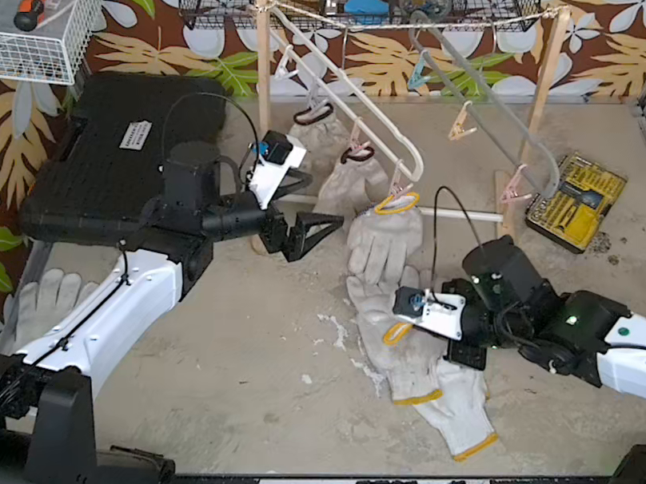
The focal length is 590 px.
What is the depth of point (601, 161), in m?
1.101
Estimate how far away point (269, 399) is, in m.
0.855
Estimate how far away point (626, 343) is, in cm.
54.8
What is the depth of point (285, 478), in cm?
79.7
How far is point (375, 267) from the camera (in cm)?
95.9
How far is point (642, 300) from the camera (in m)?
0.953
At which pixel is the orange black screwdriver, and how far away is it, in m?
(32, 9), 0.812 m
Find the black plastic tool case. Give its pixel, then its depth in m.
(115, 150), 1.055 m
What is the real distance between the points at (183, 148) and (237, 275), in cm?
37.0
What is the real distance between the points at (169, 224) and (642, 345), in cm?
50.4
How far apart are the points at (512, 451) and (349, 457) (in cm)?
22.5
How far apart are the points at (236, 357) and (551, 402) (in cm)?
47.1
